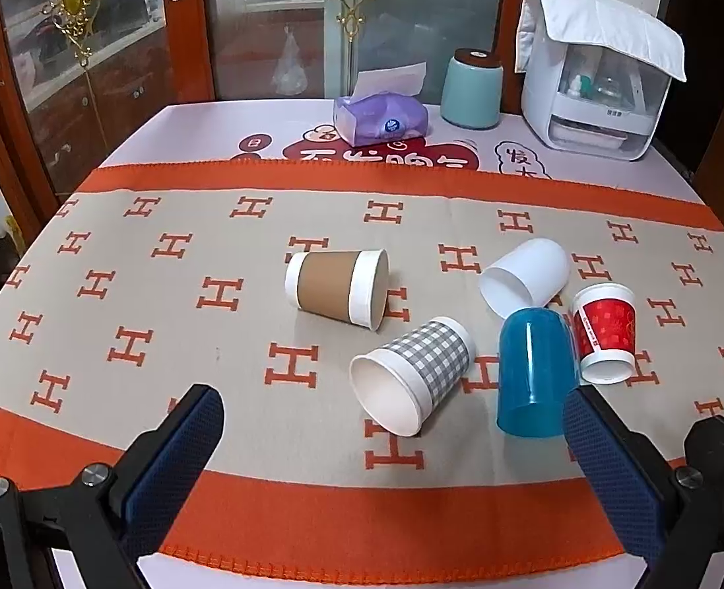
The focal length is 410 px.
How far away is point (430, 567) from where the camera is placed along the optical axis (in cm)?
24.3

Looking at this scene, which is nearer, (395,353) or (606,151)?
(395,353)

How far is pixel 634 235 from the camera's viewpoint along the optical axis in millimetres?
495

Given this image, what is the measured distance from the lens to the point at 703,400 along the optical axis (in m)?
0.314

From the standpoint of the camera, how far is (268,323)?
1.278 feet

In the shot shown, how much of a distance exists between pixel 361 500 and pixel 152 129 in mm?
770

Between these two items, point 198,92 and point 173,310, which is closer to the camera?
point 173,310

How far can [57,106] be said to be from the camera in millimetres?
895

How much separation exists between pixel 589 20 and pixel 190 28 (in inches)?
29.85

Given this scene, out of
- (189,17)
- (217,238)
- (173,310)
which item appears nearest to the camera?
(173,310)

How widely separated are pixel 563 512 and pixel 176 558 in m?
0.303

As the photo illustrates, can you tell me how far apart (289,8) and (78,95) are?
28.02 inches

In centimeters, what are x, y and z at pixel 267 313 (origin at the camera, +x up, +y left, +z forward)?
(-2.0, 9.4, 39.8)

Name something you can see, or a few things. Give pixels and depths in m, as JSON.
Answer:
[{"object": "cloth", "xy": [608, 29], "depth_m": 0.459}, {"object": "grey checked cup", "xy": [414, 374], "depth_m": 0.281}, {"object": "brown paper cup", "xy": [337, 288], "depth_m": 0.353}, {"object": "white cup", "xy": [526, 275], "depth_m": 0.359}, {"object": "purple tissue pack", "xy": [381, 120], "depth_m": 0.607}, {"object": "red cup", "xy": [605, 331], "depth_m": 0.317}]

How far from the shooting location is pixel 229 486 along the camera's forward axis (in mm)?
283

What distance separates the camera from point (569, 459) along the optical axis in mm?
294

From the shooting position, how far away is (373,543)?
10.10 inches

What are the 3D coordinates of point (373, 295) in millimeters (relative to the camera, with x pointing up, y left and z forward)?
(-1, -10, 350)
